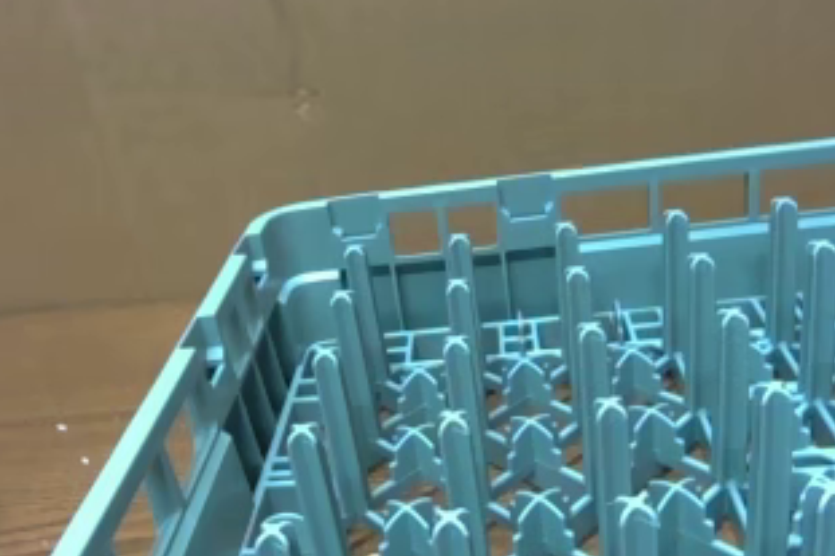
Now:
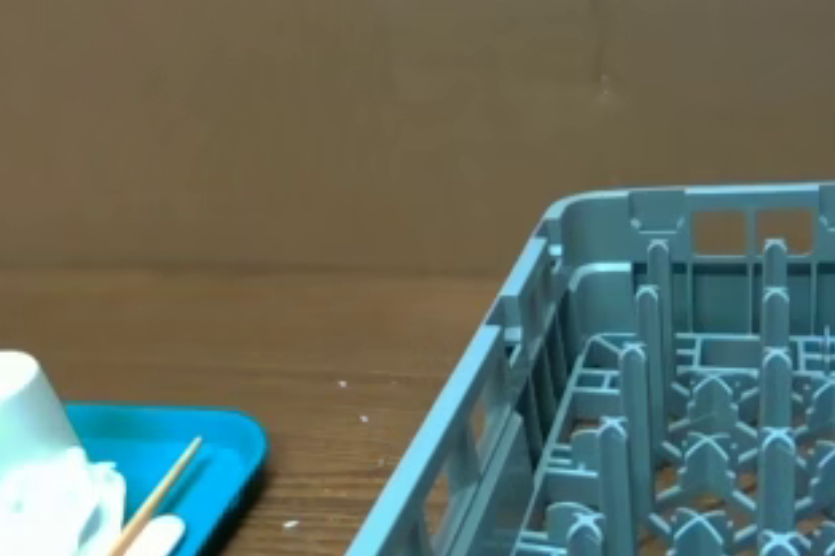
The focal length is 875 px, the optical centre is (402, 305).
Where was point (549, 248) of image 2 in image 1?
[250, 264]
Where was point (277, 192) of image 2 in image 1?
out of view
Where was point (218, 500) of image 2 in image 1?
out of view
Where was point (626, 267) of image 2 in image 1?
[334, 274]
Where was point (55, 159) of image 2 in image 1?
out of view
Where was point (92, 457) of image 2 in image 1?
out of view
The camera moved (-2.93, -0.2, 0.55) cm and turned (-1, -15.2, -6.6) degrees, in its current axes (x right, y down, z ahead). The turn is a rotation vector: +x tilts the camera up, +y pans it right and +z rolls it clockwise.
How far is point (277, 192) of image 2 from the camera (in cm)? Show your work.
Match in image 1: out of view, so can't triangulate
Depth ≈ 71.6 cm
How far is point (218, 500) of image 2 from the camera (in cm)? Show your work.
Match in image 1: out of view, so can't triangulate
Depth ≈ 43.0 cm
